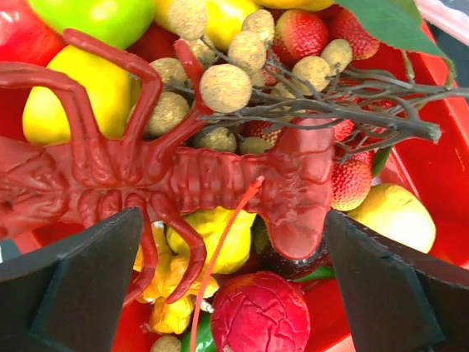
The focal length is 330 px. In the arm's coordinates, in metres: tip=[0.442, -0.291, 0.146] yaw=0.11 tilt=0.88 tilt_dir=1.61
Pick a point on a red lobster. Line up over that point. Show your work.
Red lobster: pixel (211, 176)
Spot straight below the gripper: (228, 210)
Gap right in the picture: about -0.010 m
Gap up in the picture: about 0.019 m
Picture right, in the arm's axes = (cos(yaw), sin(yaw)) = (cos(0.11), sin(0.11)) = (0.994, 0.110)
Picture up, in the arm's axes = (-sin(yaw), cos(yaw)) = (-0.110, 0.994)
Move = gap right * picture right + gap up * picture up = -0.010 * (0.994, 0.110) + 0.019 * (-0.110, 0.994) = (-0.012, 0.018) m
Target = tip + move = (0.442, -0.291) + (-0.012, 0.018) = (0.430, -0.273) m
Length of the move = sqrt((-0.012)^2 + 0.018^2) = 0.022 m
Already lined up (within 0.02 m)? 0.022 >= 0.02, so no
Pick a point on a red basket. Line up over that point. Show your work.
Red basket: pixel (461, 206)
Spot straight below the gripper: (228, 210)
Gap right in the picture: about 0.179 m
Gap up in the picture: about -0.001 m
Picture right, in the arm's axes = (cos(yaw), sin(yaw)) = (cos(0.11), sin(0.11)) = (0.994, 0.110)
Picture up, in the arm's axes = (-sin(yaw), cos(yaw)) = (-0.110, 0.994)
Move = gap right * picture right + gap up * picture up = 0.179 * (0.994, 0.110) + (-0.001) * (-0.110, 0.994) = (0.178, 0.019) m
Target = tip + move = (0.442, -0.291) + (0.178, 0.019) = (0.620, -0.272) m
Length of the move = sqrt(0.178^2 + 0.019^2) = 0.179 m
Already lined up (within 0.02 m)? 0.179 >= 0.02, so no
